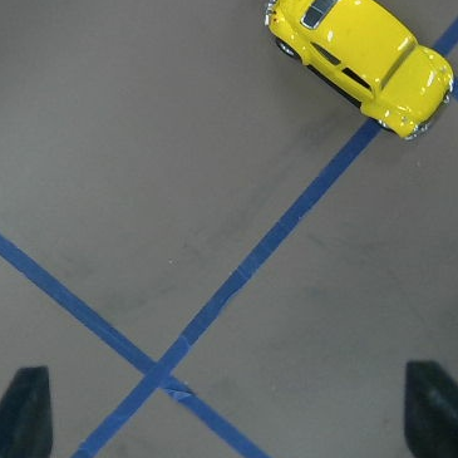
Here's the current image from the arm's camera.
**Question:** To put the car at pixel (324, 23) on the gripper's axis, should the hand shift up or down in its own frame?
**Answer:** up

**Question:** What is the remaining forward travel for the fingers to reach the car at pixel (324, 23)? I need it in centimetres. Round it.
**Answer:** 15cm

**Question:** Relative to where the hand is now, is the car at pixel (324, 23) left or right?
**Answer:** right

